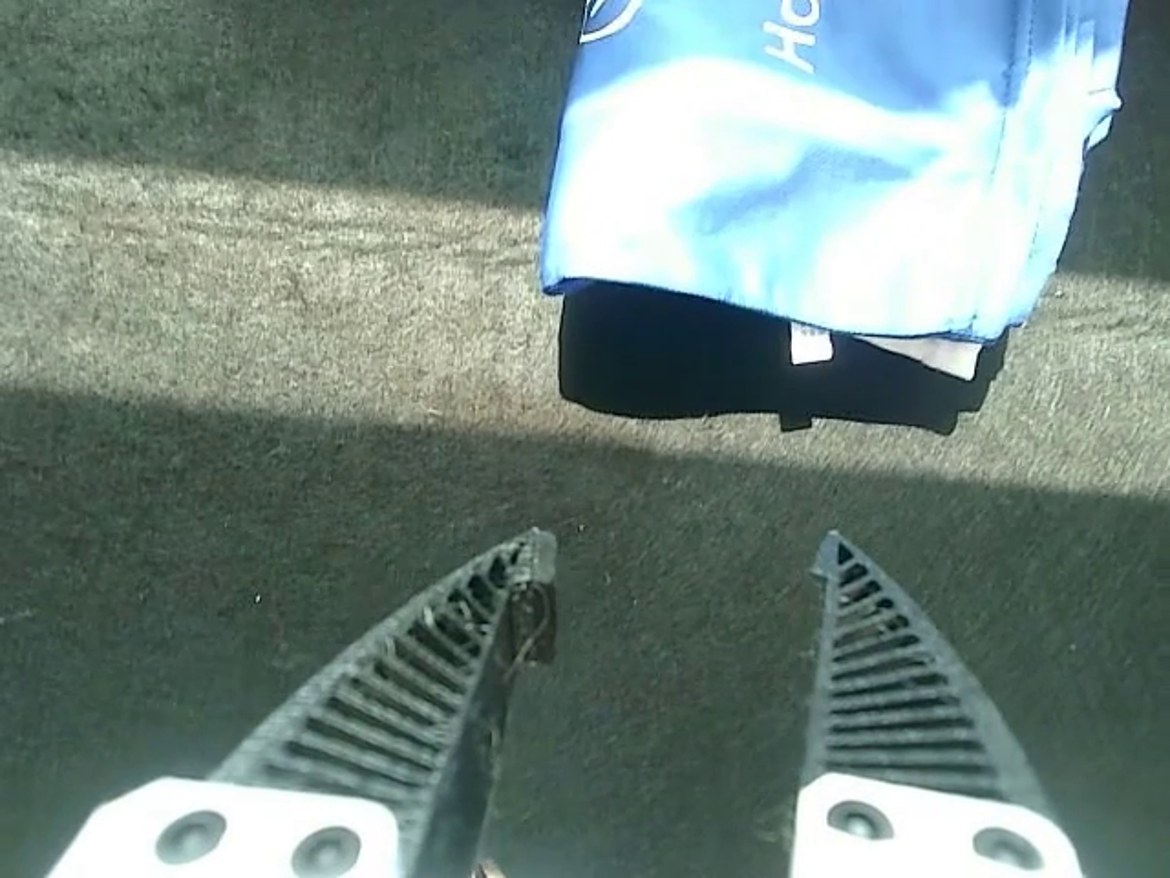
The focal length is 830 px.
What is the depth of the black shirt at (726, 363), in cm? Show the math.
True size ≈ 17.3 cm
Endpoints: (558, 343), (985, 395)
Size in the image = √((985 - 558)² + (395 - 343)²) = 430 px
Depth = focal length · true size / size in the image = 830 · 17.3 / 430 = 33.4 cm
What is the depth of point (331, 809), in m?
0.08
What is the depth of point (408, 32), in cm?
31.8
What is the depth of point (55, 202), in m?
0.29
